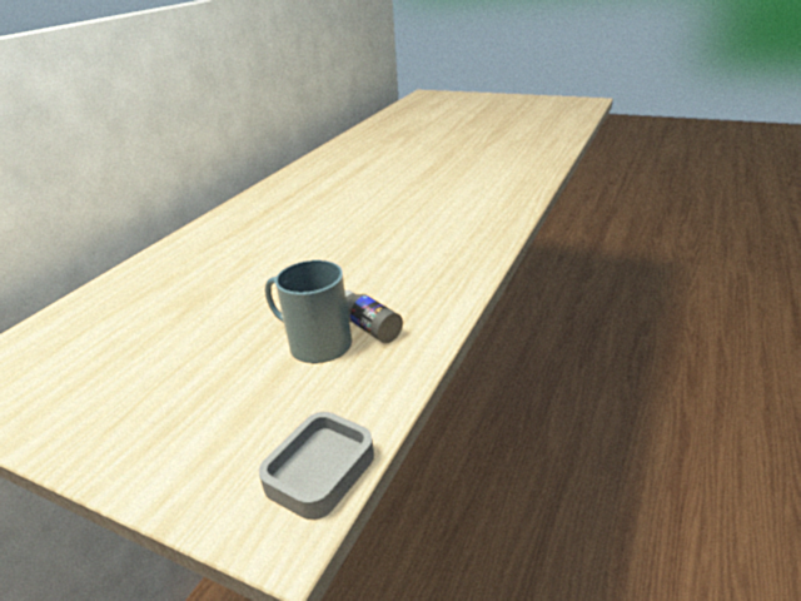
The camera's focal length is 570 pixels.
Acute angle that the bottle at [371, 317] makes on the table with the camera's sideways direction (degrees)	49
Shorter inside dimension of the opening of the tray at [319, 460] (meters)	0.064
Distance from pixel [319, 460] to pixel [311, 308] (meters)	0.180
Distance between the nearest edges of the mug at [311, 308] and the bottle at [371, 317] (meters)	0.005
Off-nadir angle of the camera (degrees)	57
